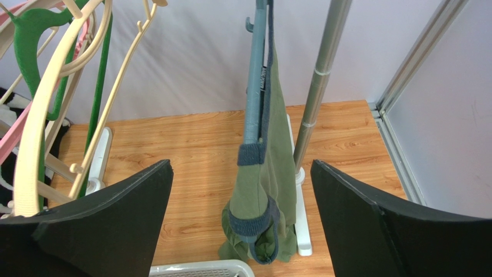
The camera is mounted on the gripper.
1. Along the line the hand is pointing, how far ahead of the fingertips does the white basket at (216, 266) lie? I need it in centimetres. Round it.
2 centimetres
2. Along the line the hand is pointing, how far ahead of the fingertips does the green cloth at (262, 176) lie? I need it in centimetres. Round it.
2 centimetres
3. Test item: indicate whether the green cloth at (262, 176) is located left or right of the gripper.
Right
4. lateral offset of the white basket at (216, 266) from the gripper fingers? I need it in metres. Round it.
Left: 0.05 metres
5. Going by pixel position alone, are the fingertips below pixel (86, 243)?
No
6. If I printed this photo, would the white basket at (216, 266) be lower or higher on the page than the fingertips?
Lower
